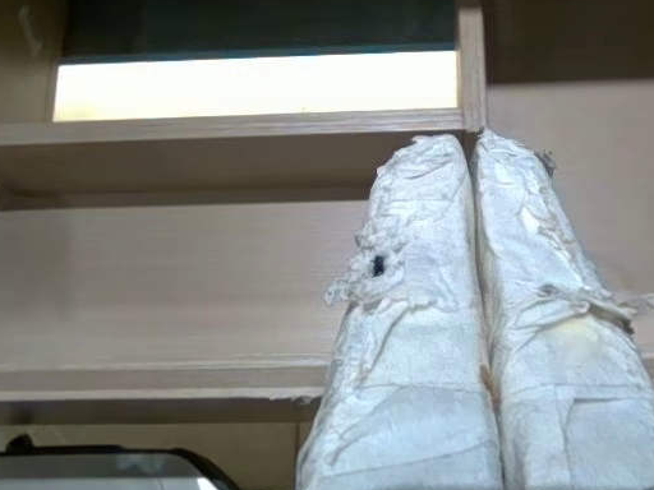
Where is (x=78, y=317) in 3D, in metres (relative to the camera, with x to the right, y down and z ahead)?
(-0.211, 0.062, 0.731)

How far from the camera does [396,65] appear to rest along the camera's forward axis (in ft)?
2.569

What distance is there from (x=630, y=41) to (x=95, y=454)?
23.23 inches

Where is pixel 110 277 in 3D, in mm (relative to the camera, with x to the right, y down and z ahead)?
(-186, 28, 736)

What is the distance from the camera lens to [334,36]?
0.803 m

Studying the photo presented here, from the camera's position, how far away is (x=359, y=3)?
31.86 inches

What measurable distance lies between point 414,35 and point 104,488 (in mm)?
490

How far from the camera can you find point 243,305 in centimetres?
71.4

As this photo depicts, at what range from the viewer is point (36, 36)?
0.768 m

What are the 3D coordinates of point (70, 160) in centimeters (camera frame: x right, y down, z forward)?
(-20.5, -6.9, 68.3)

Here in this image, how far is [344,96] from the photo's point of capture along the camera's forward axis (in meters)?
0.782

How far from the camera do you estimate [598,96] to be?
718mm

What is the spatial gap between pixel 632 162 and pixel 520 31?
0.530ft

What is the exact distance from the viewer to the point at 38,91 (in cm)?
77.2

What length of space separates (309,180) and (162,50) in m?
0.226

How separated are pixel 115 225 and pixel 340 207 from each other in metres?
0.200

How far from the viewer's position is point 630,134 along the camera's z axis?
2.311ft
